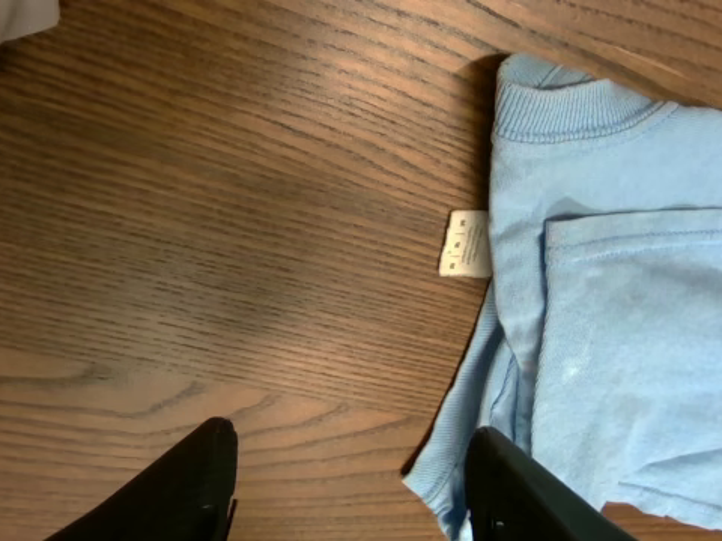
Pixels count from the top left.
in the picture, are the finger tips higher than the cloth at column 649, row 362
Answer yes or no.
No.
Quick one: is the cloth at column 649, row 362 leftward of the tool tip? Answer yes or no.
no
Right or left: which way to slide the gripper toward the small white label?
Right, as far as I can tell.
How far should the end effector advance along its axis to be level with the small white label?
Around 10.1 cm forward.
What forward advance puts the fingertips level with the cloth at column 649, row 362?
Estimated 9.0 cm.
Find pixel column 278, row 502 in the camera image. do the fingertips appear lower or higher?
The fingertips are higher in the camera image.
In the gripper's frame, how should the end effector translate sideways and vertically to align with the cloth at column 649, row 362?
You'd move 12.0 cm right and 4.7 cm down.
